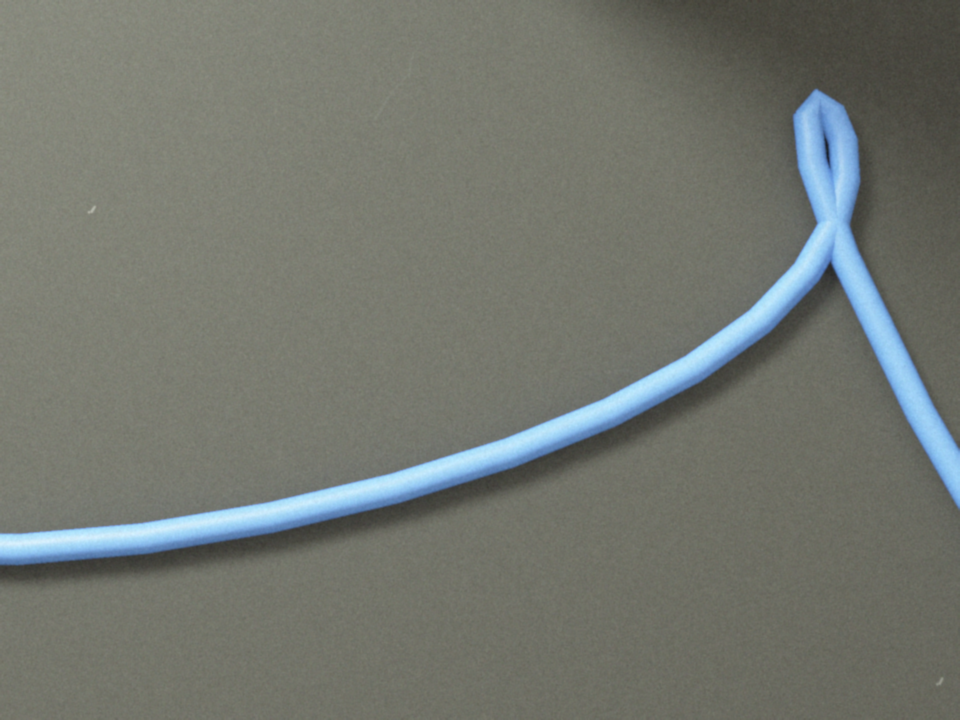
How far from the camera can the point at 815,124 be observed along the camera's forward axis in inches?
13.50

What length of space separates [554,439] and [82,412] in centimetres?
8.7

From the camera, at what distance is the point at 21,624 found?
1.045 feet

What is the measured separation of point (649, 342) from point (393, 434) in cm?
5.1

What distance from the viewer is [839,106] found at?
1.129 feet

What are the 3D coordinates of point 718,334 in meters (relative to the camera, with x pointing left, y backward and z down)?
(-0.045, -0.334, -0.005)

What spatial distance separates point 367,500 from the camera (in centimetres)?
32.2

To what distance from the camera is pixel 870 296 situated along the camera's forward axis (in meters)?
0.336

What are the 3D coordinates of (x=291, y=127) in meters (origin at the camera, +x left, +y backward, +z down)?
(0.036, -0.341, -0.044)

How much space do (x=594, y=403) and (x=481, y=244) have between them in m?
0.038

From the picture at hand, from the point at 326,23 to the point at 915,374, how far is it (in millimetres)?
131

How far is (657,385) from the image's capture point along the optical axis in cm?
33.0

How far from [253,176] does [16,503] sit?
75 mm

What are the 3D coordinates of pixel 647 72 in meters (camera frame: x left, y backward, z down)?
(-0.033, -0.348, -0.056)

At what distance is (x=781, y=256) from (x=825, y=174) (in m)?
0.018

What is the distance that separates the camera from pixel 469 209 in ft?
1.116

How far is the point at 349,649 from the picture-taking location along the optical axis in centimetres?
32.2

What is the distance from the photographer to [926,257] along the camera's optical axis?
345mm
